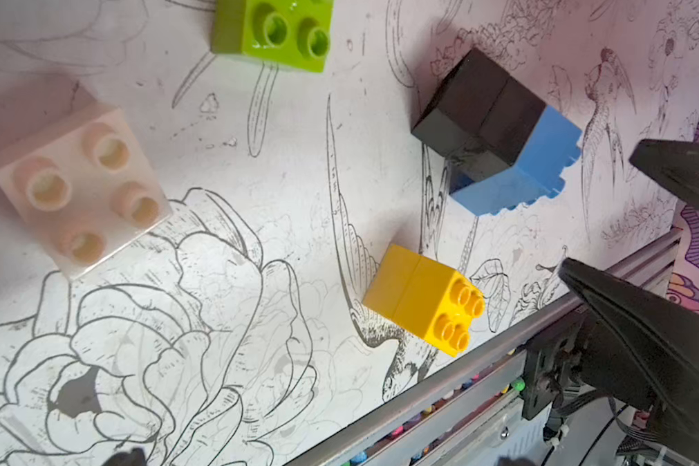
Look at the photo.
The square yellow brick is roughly 3 centimetres across.
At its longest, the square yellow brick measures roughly 5 centimetres.
